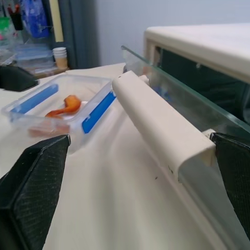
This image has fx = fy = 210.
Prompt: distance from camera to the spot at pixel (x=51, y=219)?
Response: 7.9 cm.

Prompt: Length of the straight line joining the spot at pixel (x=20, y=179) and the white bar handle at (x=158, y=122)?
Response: 7.5 cm.

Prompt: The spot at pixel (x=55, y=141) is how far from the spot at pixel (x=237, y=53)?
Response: 13.6 cm.

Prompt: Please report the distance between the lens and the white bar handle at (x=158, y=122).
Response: 11.5 cm.

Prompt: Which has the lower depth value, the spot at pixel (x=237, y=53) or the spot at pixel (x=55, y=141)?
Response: The spot at pixel (x=55, y=141).

